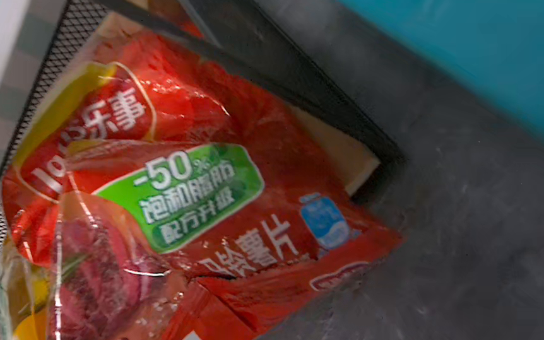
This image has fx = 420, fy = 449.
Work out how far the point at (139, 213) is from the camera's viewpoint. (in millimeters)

147

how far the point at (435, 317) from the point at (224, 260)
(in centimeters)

7.7

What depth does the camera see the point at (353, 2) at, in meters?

0.077

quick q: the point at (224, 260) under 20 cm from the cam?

yes

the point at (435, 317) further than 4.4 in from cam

yes

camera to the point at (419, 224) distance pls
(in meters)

0.170

